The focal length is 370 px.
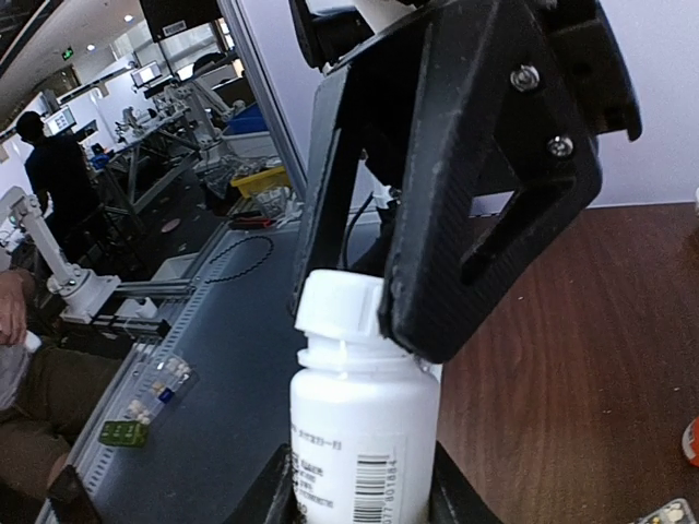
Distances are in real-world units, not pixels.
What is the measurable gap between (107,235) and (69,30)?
10.523ft

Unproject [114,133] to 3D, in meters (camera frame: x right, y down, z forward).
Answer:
(-2.586, -1.352, 3.250)

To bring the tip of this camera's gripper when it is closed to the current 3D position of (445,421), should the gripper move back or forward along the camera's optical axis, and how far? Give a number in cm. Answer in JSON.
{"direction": "forward", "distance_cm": 28.3}

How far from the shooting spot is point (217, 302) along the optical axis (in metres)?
0.663

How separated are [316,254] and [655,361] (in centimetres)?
45.3

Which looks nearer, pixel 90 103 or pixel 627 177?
pixel 627 177

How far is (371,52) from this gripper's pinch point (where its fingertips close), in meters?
0.116

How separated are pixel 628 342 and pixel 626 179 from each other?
348 mm

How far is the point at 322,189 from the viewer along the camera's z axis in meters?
0.093

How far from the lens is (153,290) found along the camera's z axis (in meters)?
0.737

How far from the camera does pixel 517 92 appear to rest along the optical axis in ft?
0.242

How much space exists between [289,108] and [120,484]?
0.701 metres

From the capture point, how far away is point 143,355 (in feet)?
1.974

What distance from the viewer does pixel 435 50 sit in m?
0.072

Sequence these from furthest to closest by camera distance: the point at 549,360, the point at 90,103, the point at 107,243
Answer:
the point at 90,103 → the point at 107,243 → the point at 549,360

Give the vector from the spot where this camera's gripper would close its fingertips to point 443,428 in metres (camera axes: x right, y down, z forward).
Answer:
(0.096, 0.130, 0.277)

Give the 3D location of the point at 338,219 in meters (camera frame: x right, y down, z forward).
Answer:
(-0.004, -0.010, 0.094)

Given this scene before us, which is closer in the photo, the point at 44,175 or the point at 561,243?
the point at 561,243

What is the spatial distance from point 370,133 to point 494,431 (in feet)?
1.165

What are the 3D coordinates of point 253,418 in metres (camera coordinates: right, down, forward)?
(-0.132, 0.208, 0.442)

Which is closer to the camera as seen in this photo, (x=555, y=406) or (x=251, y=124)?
(x=555, y=406)

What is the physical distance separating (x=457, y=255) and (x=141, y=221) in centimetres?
421.0

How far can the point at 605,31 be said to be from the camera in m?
0.066

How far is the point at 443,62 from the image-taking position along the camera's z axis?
0.068 m

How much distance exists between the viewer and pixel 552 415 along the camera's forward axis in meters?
0.336

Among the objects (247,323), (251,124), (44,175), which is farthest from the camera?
(44,175)

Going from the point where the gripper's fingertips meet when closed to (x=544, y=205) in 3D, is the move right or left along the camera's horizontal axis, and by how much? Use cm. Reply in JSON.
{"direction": "right", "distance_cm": 4.5}
